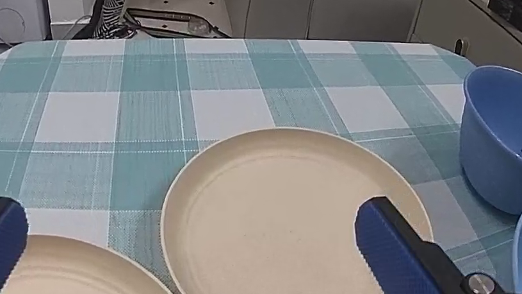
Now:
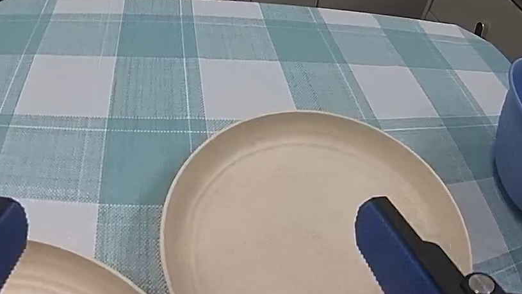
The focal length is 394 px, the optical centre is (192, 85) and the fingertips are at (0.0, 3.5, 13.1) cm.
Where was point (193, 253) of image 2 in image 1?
[188, 246]
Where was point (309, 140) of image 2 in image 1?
[286, 152]
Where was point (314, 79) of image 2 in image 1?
[293, 102]
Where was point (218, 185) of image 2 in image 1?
[208, 192]
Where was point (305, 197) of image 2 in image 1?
[285, 199]
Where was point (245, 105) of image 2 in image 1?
[231, 127]
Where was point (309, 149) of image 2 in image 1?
[287, 159]
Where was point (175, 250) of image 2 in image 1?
[173, 245]
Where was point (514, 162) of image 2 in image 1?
[477, 161]
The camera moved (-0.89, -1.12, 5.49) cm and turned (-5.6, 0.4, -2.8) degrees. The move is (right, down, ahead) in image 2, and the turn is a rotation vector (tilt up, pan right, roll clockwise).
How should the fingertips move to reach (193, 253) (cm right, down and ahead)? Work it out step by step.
Match in image 1: (188, 246)
Lens distortion: noticeable, but triangulation still works here
Without the rotation = (188, 246) rotated by (5.6, -0.4, 2.8) degrees = (179, 202)
Parallax in y = 202 - 253 = -51 px
Pixels from centre = 202 - 85 = 117 px
Depth = (focal length × move down - pixels from centre × move ahead) / parallax = (394 × (-1.12) - 117 × 5.49) / (-51) = (-441.28 - 642.33) / (-51) = -1083.61 / (-51) = 21.2 cm
Right of the camera ≈ 0.1 cm
Down from the camera ≈ 9.6 cm
Offset = (right, down, depth) - fingertips = (0.1, 9.6, 21.2) - (0.0, 3.5, 13.1) = (0.1, 6.1, 8.1) cm
If I closed now, would that point be between the fingertips? no
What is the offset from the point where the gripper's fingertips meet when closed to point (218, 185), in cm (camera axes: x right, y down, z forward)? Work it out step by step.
Match in image 1: (208, 192)
Lens distortion: small
Without the rotation = (208, 192) rotated by (5.6, -0.4, 2.8) degrees = (201, 152)
Parallax in y = 152 - 185 = -33 px
Pixels from centre = 152 - 85 = 67 px
Depth = (focal length × move down - pixels from centre × move ahead) / parallax = (394 × (-1.12) - 67 × 5.49) / (-33) = (-441.28 - 367.83) / (-33) = -809.11 / (-33) = 24.5 cm
Right of the camera ≈ 1.7 cm
Down from the camera ≈ 6.4 cm
Offset = (right, down, depth) - fingertips = (1.7, 6.4, 24.5) - (0.0, 3.5, 13.1) = (1.7, 2.9, 11.4) cm
If I closed now, would that point be between the fingertips? no
